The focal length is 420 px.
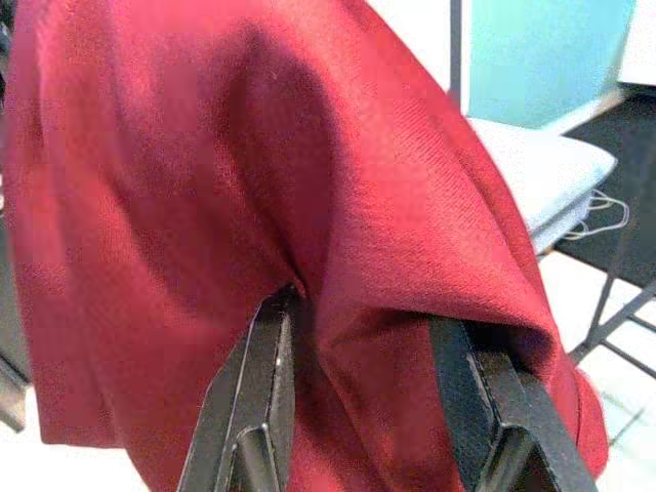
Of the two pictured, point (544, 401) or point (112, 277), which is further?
point (112, 277)

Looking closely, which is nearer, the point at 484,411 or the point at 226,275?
the point at 484,411

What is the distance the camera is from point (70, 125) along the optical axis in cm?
10.1

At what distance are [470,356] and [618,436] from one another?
0.983 m

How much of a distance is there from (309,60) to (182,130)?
0.109 ft

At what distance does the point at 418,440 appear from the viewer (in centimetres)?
9.8

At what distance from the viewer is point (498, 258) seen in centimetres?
6.8

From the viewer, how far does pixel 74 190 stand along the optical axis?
104mm

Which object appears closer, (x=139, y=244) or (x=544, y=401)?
(x=544, y=401)

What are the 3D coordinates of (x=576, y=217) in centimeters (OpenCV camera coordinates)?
(62.7, -5.5, 103.2)

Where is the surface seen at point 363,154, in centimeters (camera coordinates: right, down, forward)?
(0.6, -1.4, 6.7)

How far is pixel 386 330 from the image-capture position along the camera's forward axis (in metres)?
0.092

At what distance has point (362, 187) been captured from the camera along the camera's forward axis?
0.222 ft

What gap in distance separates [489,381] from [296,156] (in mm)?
52

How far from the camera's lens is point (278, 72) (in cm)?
7.2

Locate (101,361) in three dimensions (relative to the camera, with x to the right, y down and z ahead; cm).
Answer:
(-6.2, 3.4, 11.5)

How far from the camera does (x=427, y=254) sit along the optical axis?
0.217 feet

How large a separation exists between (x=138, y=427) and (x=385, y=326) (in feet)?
0.269

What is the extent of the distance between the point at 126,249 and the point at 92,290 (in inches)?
0.62

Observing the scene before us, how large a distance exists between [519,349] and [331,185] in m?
0.043

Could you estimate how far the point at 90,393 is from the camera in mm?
126
